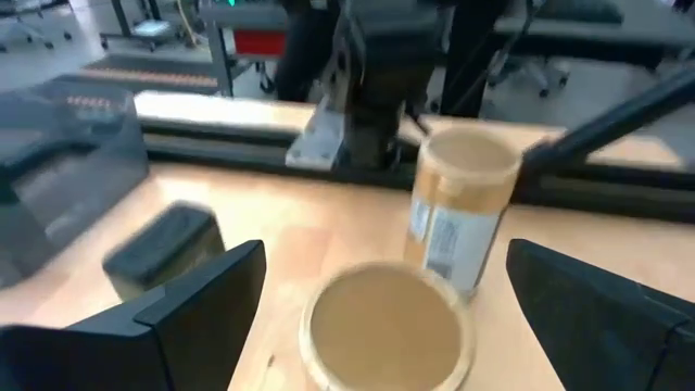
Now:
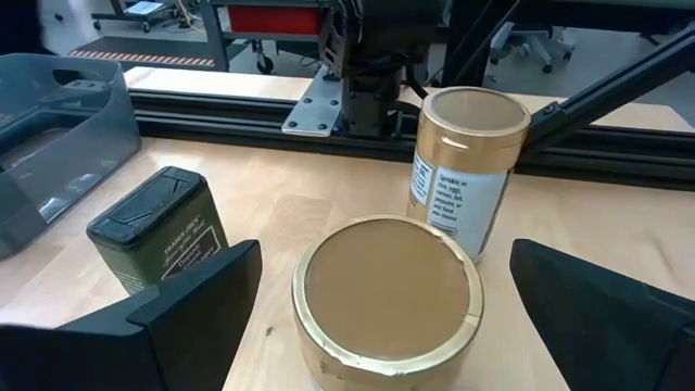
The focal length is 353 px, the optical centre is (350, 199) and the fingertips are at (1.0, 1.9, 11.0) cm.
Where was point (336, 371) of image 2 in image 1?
out of view
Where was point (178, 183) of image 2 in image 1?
[189, 218]
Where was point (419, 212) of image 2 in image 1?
[417, 248]
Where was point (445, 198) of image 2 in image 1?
[442, 235]
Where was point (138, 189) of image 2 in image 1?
[151, 224]
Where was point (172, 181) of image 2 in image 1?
[183, 217]
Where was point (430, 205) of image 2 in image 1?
[427, 242]
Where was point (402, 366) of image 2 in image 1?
out of view
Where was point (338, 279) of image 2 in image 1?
[339, 324]
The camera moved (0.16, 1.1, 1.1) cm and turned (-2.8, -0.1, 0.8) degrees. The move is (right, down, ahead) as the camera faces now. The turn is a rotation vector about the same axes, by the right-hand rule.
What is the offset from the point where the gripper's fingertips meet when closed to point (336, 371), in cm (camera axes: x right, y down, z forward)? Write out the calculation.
Same point in image 1: out of view, so can't triangulate
Depth by eye ~ 9.6 cm
Right of the camera = (x - centre x) * depth / focal length = (336 - 350) * 9.6 / 353 = -0.4 cm
Down from the camera = (y - centre y) * depth / focal length = (371 - 199) * 9.6 / 353 = 4.7 cm
From the fingertips = (right, down, depth) - fingertips = (-0.4, 4.7, 9.6) - (1.0, 1.9, 11.0) = (-1.4, 2.8, -1.4) cm
Between the fingers? no
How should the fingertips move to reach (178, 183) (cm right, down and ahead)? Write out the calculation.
Same point in image 1: (189, 218)
Lens distortion: small
With the camera's turn undone = (189, 218) rotated by (2.8, 0.1, -0.8) degrees = (190, 203)
Shift in y = 203 - 183 = 20 px
Pixels from centre = 203 - 199 = 4 px
Depth = (focal length * move down - pixels from centre * move ahead) / shift = (353 * 1.1 - 4 * 1.1) / 20 = (388.3 - 4.4) / 20 = 383.9 / 20 = 19.2 cm
Right of the camera = (x - centre x) * depth / focal length = (178 - 350) * 19.2 / 353 = -9.4 cm
Down from the camera = (y - centre y) * depth / focal length = (183 - 199) * 19.2 / 353 = -0.9 cm
From the fingertips = (right, down, depth) - fingertips = (-9.4, -0.9, 19.2) - (1.0, 1.9, 11.0) = (-10.4, -2.8, 8.2) cm
Between the fingers? no
